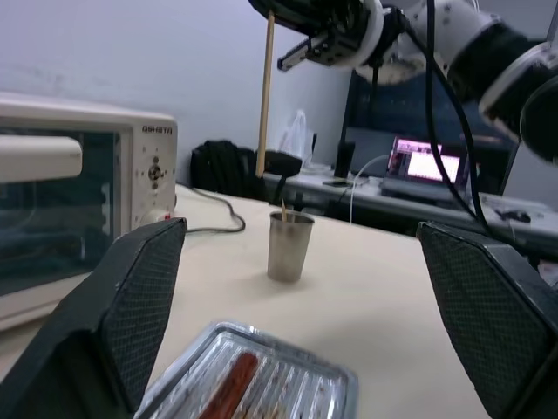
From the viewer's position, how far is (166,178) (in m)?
0.37

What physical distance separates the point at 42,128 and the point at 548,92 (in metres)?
0.38

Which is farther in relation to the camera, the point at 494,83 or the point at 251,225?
the point at 251,225

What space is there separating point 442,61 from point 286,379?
1.043ft

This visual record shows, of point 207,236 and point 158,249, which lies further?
point 207,236

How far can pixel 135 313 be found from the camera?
0.07 meters

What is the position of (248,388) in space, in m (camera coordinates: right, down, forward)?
(-0.023, 0.137, 0.267)

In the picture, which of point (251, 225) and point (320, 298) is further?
point (251, 225)

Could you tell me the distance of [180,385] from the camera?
0.852 ft

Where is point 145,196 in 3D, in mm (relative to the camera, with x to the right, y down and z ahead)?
(-136, -15, 352)

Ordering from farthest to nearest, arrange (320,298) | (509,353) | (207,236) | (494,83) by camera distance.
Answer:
1. (207,236)
2. (320,298)
3. (494,83)
4. (509,353)

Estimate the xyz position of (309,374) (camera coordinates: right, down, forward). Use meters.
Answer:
(0.026, 0.138, 0.291)

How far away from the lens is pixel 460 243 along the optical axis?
80 mm

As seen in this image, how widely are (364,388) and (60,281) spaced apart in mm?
271

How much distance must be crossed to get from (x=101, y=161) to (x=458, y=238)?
30.0 cm

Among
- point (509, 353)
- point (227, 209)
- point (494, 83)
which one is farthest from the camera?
point (227, 209)

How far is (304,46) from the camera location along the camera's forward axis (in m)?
0.31

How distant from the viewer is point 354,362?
31.4 centimetres

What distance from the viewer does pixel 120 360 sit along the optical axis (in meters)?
0.06

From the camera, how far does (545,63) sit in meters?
0.27

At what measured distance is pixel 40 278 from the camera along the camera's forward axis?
276mm

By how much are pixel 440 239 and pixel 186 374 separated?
0.24 meters

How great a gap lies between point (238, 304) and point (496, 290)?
346 millimetres
